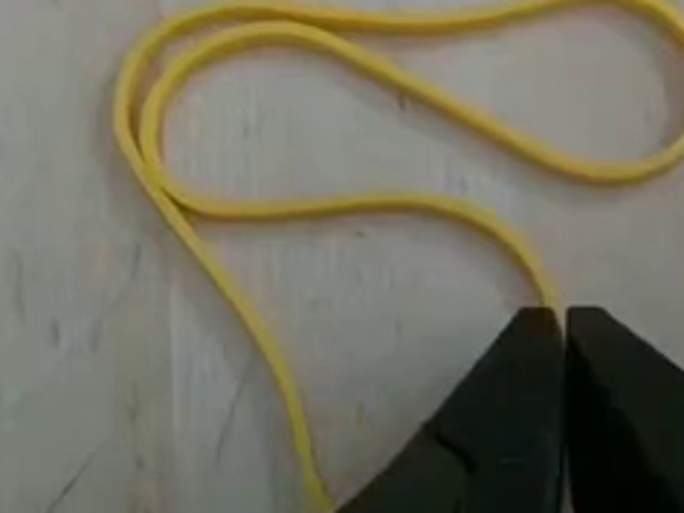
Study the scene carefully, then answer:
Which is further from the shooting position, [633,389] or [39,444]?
[39,444]

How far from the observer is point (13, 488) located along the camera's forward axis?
105 millimetres

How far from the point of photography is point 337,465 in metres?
0.101

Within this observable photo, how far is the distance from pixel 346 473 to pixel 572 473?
0.94 inches

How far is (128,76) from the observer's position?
11.4 cm

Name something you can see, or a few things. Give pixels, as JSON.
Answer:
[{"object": "yellow rubber band", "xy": [444, 108]}]

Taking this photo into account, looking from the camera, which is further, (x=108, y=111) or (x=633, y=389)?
(x=108, y=111)

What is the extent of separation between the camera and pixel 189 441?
0.104 meters

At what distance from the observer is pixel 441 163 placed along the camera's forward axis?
11.0 centimetres

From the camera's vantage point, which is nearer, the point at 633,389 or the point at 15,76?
the point at 633,389

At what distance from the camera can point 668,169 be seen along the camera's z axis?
0.106m

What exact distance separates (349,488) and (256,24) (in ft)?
0.179

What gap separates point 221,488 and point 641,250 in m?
0.052

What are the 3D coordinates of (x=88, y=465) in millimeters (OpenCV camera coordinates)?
(-26, 21, 104)

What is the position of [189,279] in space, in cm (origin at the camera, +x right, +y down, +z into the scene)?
(-1.6, 0.2, 10.9)

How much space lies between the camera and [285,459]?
102 mm

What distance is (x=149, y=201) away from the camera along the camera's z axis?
11.1 cm

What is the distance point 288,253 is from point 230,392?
0.054 feet
